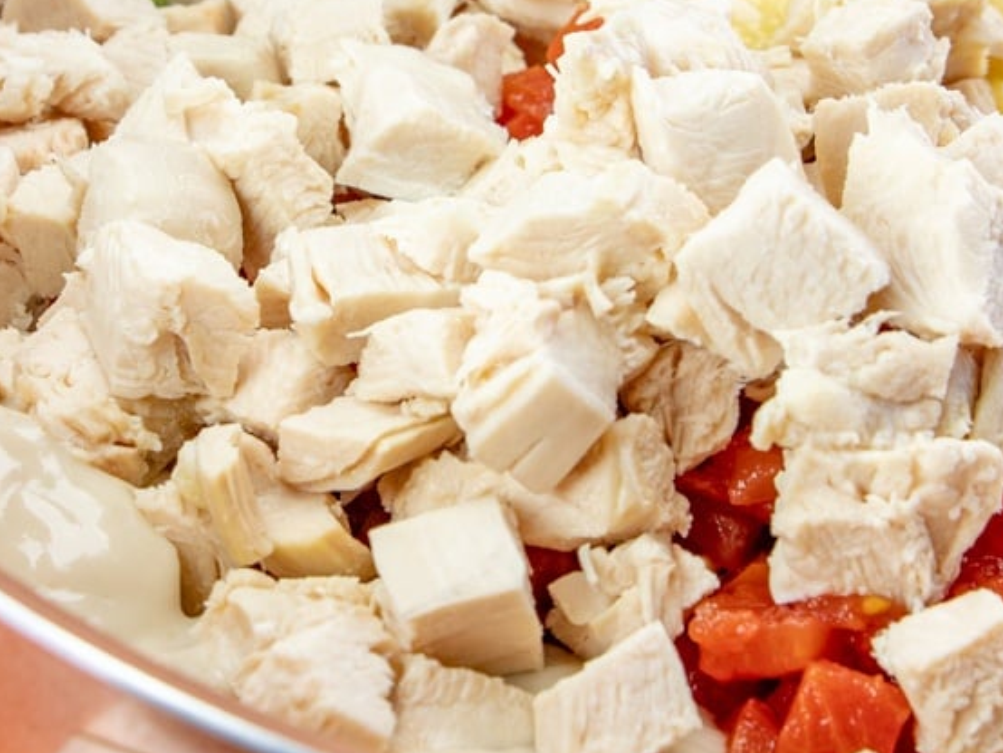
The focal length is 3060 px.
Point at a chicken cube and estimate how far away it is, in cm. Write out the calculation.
Pixel: (768, 272)
Edge pixels: (663, 330), (850, 223)
Apparent size = √((850 - 663)² + (330 - 223)²) = 215 px
Actual size ≈ 2.5 cm
Distance = focal length × actual size / apparent size = 3060 × 2.5 / 215 = 35.6 cm
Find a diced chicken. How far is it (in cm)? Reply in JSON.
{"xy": [942, 236], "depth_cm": 35.6}
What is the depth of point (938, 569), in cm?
34.7
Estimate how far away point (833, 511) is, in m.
0.343
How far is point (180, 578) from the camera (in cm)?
35.6
